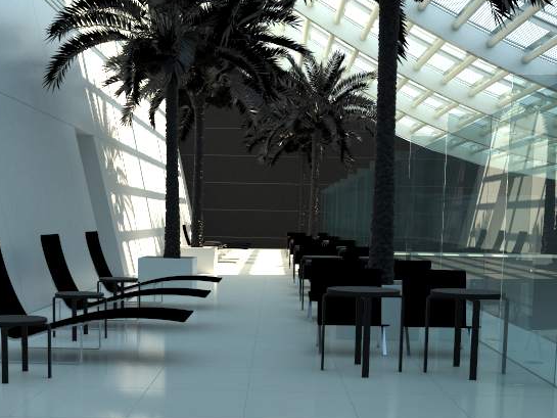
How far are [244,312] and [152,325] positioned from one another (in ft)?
7.19

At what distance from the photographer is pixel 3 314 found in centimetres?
854

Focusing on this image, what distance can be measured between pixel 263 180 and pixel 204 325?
1183 inches

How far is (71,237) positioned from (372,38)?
15457 mm

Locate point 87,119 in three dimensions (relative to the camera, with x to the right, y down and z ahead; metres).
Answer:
(-4.29, -1.98, 20.41)

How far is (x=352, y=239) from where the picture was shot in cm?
2475

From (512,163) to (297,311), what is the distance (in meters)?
6.44

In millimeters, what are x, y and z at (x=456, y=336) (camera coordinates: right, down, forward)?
(1739, 1248, 8653)

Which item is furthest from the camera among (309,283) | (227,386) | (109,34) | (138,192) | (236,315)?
(138,192)

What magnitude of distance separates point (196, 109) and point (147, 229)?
4.87 metres

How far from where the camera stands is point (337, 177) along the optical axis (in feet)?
136

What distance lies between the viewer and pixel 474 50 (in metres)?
22.8

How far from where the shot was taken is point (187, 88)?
22083 mm

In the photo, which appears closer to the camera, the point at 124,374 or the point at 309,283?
the point at 124,374

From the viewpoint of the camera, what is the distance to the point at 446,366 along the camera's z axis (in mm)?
8656

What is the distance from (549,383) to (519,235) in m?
1.32

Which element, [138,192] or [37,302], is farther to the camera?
[138,192]

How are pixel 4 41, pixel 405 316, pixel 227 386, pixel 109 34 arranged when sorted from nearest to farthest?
1. pixel 227 386
2. pixel 405 316
3. pixel 4 41
4. pixel 109 34

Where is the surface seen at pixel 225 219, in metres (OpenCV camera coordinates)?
(-2.46, 0.51, 41.46)

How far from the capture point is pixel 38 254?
1371cm

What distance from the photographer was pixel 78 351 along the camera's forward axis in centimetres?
913

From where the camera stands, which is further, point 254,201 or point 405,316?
point 254,201

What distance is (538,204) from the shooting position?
7720mm
